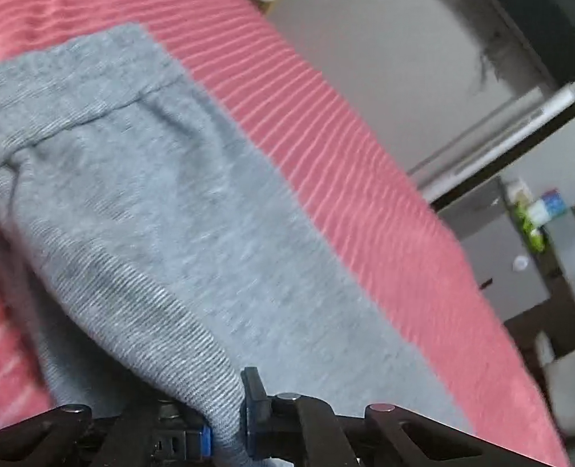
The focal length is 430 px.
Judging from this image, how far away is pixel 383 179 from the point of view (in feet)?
1.718

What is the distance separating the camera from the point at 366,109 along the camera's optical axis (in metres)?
1.750

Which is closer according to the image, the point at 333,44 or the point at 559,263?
the point at 559,263

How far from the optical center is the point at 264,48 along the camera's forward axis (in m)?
0.485

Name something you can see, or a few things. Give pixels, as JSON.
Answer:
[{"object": "pants", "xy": [130, 216]}]

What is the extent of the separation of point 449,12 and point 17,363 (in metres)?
1.806

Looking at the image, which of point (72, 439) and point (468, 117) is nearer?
point (72, 439)

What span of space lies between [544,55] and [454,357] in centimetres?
146.8

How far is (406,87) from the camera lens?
166.3cm

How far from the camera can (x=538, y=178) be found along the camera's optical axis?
1.517 metres

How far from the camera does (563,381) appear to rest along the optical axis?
126.2 cm

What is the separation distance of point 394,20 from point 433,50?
0.646 ft

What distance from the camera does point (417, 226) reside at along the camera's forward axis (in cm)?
52.0

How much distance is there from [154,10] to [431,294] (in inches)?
16.21

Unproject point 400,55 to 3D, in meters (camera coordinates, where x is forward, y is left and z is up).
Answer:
(1.616, -0.479, 0.735)

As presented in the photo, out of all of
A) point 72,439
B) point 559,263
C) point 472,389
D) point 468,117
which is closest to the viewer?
point 72,439

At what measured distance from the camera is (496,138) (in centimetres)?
147.9

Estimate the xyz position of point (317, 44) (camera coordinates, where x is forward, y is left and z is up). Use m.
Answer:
(1.690, -0.147, 0.804)
